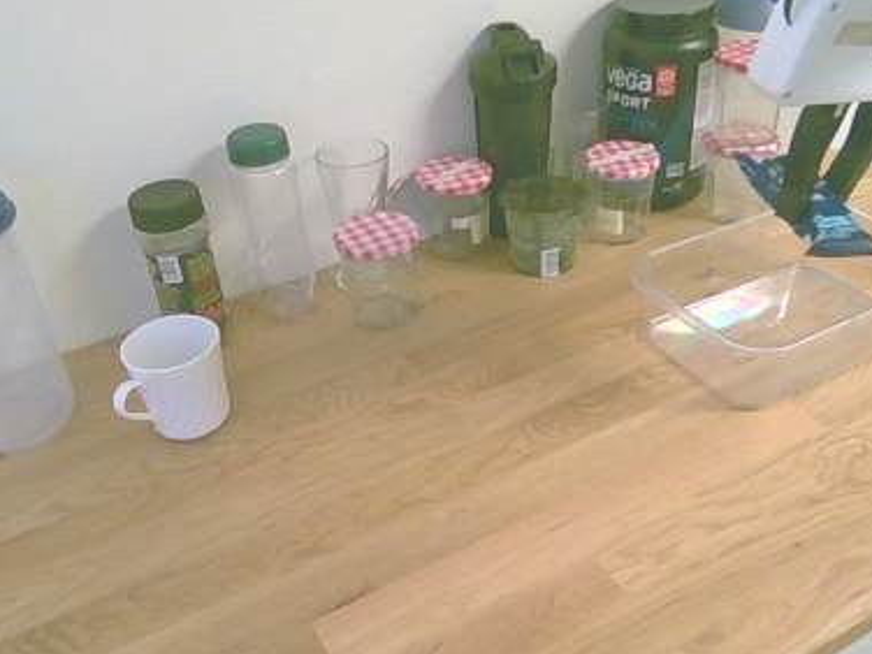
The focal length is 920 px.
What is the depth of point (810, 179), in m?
0.644
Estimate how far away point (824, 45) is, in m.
0.557
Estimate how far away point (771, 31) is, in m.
0.564
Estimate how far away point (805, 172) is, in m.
0.645
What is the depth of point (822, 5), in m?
0.538
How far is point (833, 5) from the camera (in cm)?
54.0
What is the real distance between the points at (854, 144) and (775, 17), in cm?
14.1
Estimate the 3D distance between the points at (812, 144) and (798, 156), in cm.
1.6
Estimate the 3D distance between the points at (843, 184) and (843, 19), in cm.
14.9
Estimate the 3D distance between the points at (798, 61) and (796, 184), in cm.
12.1
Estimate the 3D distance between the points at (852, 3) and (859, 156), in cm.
13.7
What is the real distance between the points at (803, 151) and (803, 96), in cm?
7.3
